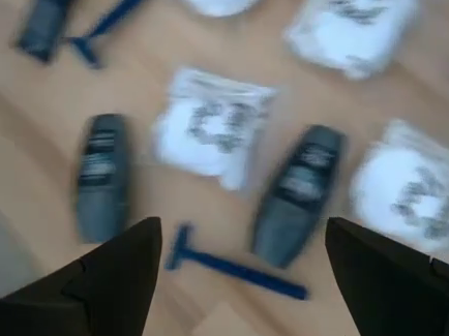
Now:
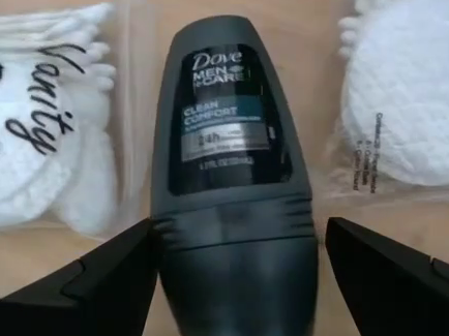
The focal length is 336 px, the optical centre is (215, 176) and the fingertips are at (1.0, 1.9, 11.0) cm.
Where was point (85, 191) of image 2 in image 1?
[233, 173]
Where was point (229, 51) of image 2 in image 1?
[327, 151]
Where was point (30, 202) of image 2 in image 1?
[212, 169]
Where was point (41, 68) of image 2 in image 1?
[236, 114]
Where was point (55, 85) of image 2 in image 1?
[239, 124]
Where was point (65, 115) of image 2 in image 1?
[238, 139]
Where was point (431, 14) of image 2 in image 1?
[403, 161]
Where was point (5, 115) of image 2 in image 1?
[216, 131]
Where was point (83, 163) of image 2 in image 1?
[236, 161]
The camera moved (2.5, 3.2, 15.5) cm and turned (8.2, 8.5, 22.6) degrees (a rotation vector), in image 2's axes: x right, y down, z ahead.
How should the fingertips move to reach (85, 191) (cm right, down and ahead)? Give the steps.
Match in image 1: (233, 173)
Lens distortion: small
With the camera's turn undone = (233, 173) rotated by (-8.2, -8.5, -22.6) degrees = (191, 223)
Parallax in x = 191 - 85 = 106 px
Pixels from centre = 191 - 215 = -24 px
Depth = (focal length × move right - pixels from centre × move ahead) / parallax = (336 × 2.5 - (-24) × 15.5) / 106 = (840 - (-372)) / 106 = 1212 / 106 = 11.4 cm
Right of the camera = (x - centre x) × depth / focal length = (85 - 215) × 11.4 / 336 = -4.4 cm
Down from the camera = (y - centre y) × depth / focal length = (191 - 176) × 11.4 / 336 = 0.5 cm
From the fingertips = (right, down, depth) - fingertips = (-4.4, 0.5, 11.4) - (1.0, 1.9, 11.0) = (-5.4, -1.4, 0.4) cm
Would the fingertips close on that exact spot? no
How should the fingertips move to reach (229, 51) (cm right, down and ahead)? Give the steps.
Match in image 1: (327, 151)
Lens distortion: small
With the camera's turn undone = (327, 151) rotated by (-8.2, -8.5, -22.6) degrees = (266, 168)
Parallax in y = 168 - 51 = 117 px
Pixels from centre = 168 - 176 = -8 px
Depth = (focal length × move down - pixels from centre × move ahead) / parallax = (336 × 3.2 - (-8) × 15.5) / 117 = (1075.2 - (-124)) / 117 = 1199.2 / 117 = 10.2 cm
Right of the camera = (x - centre x) × depth / focal length = (229 - 215) × 10.2 / 336 = 0.4 cm
Down from the camera = (y - centre y) × depth / focal length = (51 - 176) × 10.2 / 336 = -3.8 cm
From the fingertips = (right, down, depth) - fingertips = (0.4, -3.8, 10.2) - (1.0, 1.9, 11.0) = (-0.6, -5.7, -0.8) cm
Would the fingertips close on that exact spot? no
